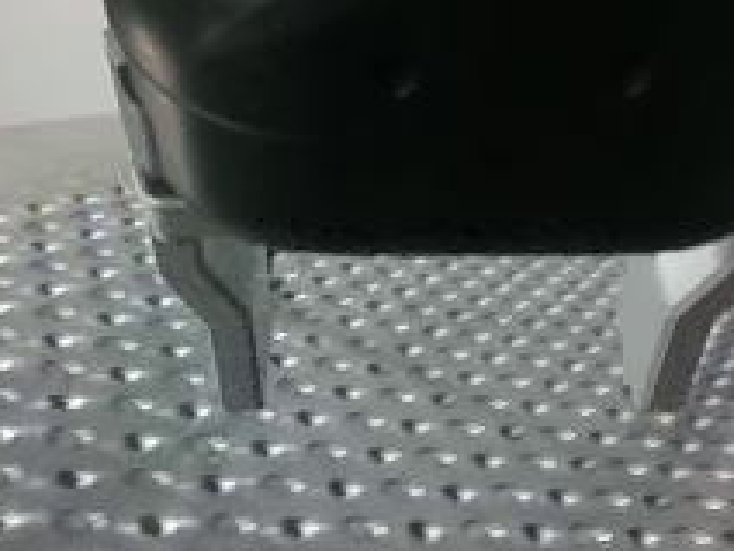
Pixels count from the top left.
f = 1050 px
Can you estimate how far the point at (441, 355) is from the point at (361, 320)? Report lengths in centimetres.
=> Roughly 2.6 centimetres in a straight line.
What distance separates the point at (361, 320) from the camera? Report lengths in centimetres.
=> Its depth is about 31.2 centimetres.
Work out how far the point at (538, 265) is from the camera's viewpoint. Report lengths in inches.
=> 16.1 inches from the camera.
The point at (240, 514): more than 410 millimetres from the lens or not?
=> No.
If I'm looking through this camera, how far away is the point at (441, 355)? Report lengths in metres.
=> Its depth is about 0.305 metres.
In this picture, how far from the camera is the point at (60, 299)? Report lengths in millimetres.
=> Close to 271 millimetres.
